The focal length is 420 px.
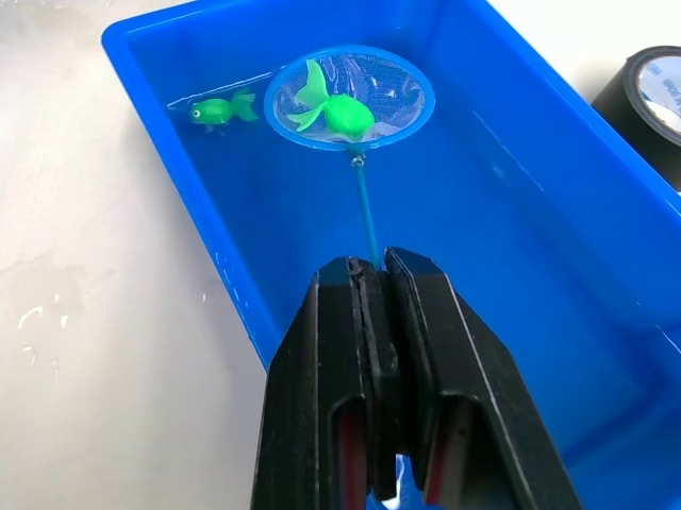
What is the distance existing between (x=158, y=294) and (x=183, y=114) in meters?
0.106

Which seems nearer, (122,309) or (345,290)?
(345,290)

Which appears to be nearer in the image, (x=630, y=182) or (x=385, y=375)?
(x=385, y=375)

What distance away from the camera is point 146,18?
20.4 cm

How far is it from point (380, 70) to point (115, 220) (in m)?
0.173

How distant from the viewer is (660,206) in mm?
186

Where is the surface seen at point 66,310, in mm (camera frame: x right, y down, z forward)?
(-146, 31, 219)

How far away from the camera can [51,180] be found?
0.832ft

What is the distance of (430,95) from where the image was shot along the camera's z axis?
18.1 cm

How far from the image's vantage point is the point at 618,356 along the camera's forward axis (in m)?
0.210

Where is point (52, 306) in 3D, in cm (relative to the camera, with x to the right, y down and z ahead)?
(-15.5, 2.9, 22.0)

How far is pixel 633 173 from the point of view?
0.627 ft

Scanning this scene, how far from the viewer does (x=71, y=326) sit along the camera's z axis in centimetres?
21.6

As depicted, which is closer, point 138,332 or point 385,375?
point 385,375

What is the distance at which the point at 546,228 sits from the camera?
0.233 metres

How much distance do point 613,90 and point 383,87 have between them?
169 mm

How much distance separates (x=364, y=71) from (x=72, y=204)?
189mm
